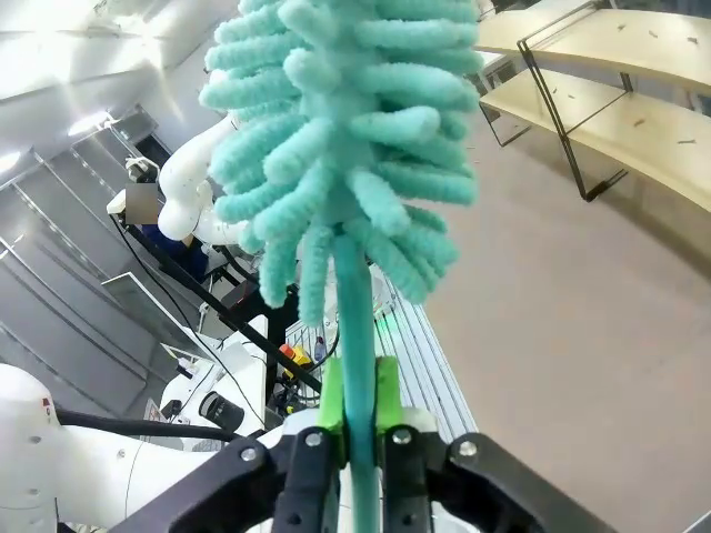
Input: is the fluffy teal duster at pixel column 356, row 123 further away than 20 centimetres from cam
Output: No
Input: Distance of the shelves at pixel column 633, row 111 from camera < 110 centimetres?
Output: Yes
Input: How far from the camera would you say the spot at column 10, row 277 is? (in cm) Round it. Just the number.
Output: 233
Input: Between the spot at column 74, row 475 and the spot at column 501, row 510, which is at greater depth?
Output: spot at column 74, row 475
